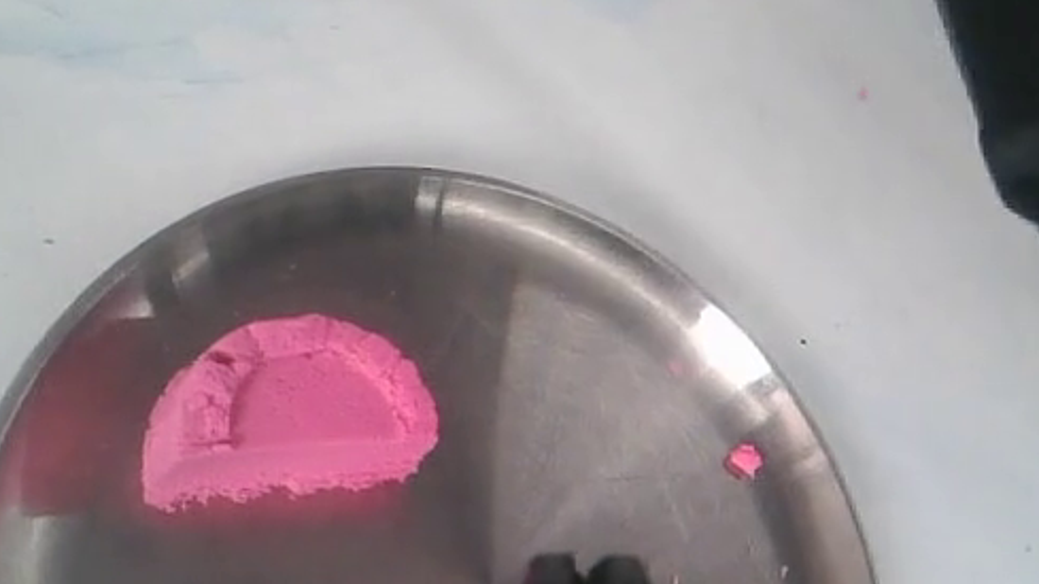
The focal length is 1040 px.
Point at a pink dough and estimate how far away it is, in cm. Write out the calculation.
Position in the image: (309, 402)
Endpoints: (150, 421), (427, 392)
Size in the image = √((427 - 150)² + (421 - 392)²) = 279 px
Physical size ≈ 6.9 cm
Distance from the camera = focal length × physical size / size in the image = 1040 × 6.9 / 279 = 25.7 cm
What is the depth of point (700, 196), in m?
0.411
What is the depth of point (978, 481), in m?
0.413
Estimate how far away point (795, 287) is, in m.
0.414
